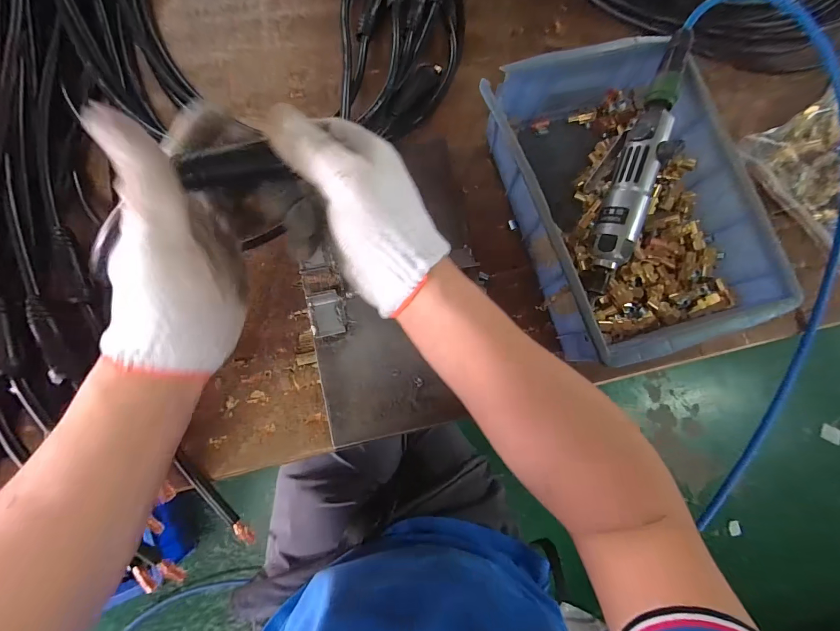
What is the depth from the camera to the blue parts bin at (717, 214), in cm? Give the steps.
Opposite edges: (584, 46), (694, 345)
Real size parallel to the image plane ≈ 32.8 cm
Size in pixels = √((694 - 584)² + (345 - 46)²) = 319 px
Focal length ≈ 360 px
Distance = focal length · real size / size in pixels = 360 · 32.8 / 319 = 37.0 cm
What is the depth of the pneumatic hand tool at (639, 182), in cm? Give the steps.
Opposite edges: (691, 29), (582, 281)
Real size parallel to the image plane ≈ 27.0 cm
Size in pixels = √((691 - 582)² + (281 - 29)²) = 275 px
Distance = focal length · real size / size in pixels = 360 · 27.0 / 275 = 35.3 cm
